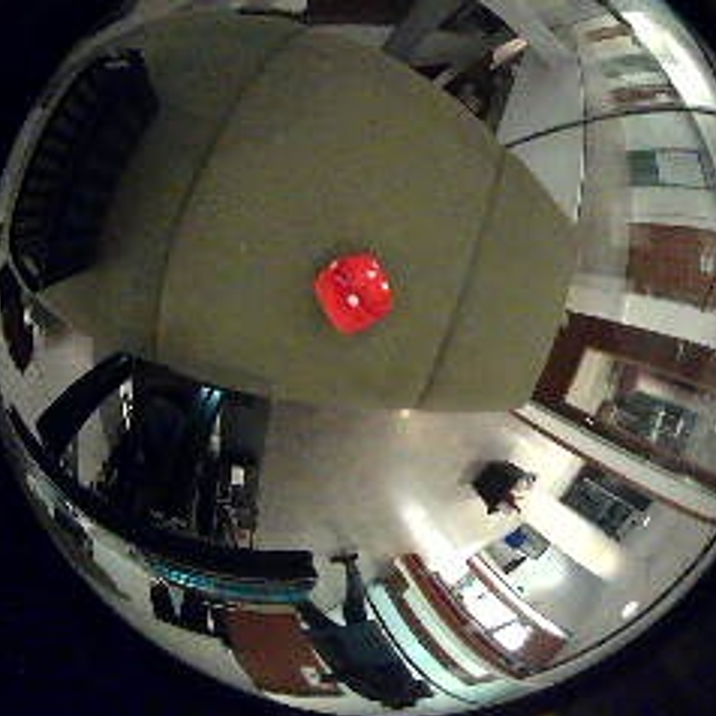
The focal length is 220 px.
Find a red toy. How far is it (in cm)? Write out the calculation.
Position in the image: (353, 290)
Opposite edges: (338, 258), (370, 323)
Size in the image = √((370 - 338)² + (323 - 258)²) = 72 px
Actual size ≈ 10.7 cm
Depth = focal length × actual size / size in the image = 220 × 10.7 / 72 = 32.7 cm
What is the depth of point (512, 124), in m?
2.64
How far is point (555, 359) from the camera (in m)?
1.48
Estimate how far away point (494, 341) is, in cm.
57.3
